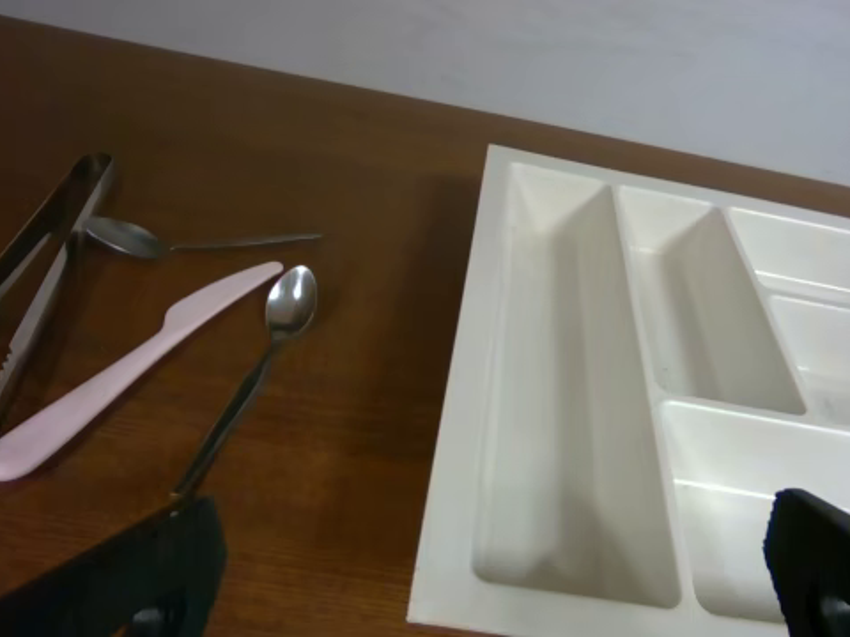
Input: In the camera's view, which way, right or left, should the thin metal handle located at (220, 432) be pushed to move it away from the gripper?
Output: left
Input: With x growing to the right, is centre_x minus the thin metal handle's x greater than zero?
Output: yes
